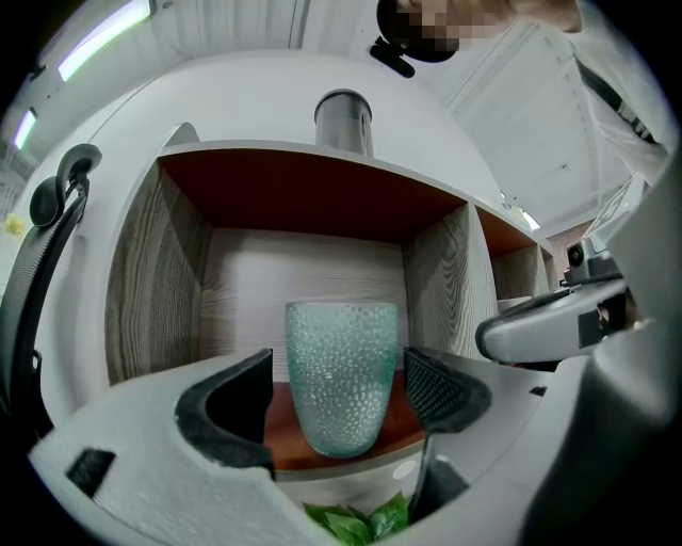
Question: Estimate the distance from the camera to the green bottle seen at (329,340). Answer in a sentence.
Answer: I'd need a view that shows the green bottle, and this one doesn't.

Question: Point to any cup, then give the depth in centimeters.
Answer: (342,373), 6.2 cm

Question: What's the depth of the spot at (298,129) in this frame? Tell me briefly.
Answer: Depth: 27.9 cm.

